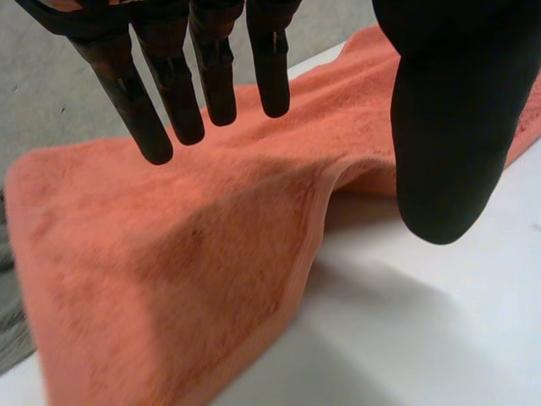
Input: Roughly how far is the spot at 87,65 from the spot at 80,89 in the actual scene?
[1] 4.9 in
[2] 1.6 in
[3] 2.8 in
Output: 2
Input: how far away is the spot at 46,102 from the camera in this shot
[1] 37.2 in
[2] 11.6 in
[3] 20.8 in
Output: 3
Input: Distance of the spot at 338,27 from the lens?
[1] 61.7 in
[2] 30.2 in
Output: 2
